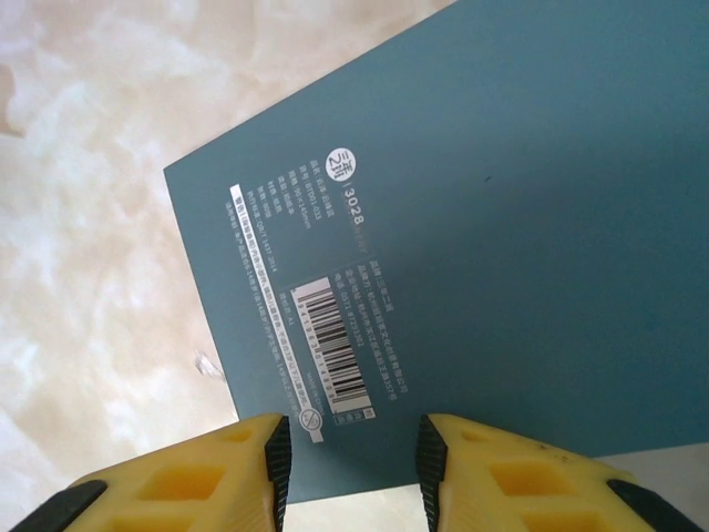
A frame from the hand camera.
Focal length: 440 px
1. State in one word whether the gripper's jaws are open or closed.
Open
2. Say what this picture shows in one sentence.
A dark teal notebook with a barcode and small printed text lies on a pale marbled surface, with two yellow gripper fingers in front of it.
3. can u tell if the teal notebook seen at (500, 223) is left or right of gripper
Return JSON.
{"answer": "right"}
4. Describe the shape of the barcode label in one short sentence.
The barcode label is a rectangle.
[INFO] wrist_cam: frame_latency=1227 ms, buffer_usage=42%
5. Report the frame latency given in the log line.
1227 ms
